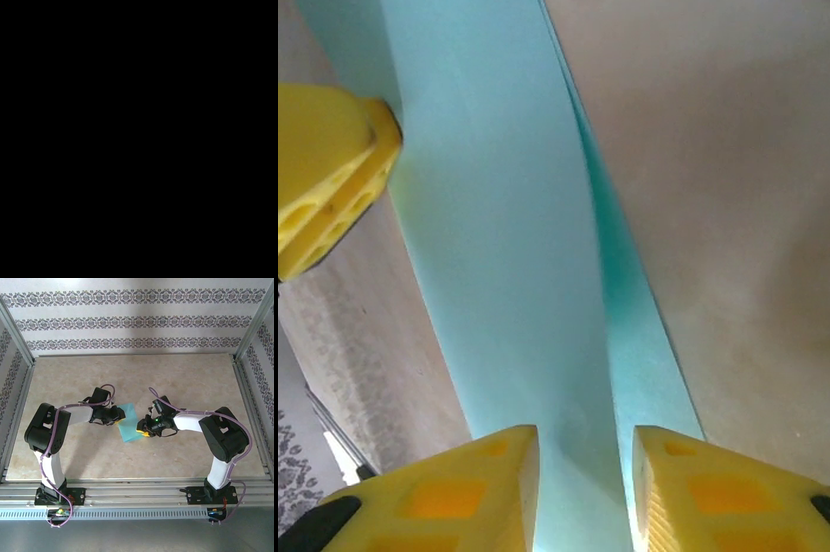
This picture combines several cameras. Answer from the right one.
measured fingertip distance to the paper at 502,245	0.055m
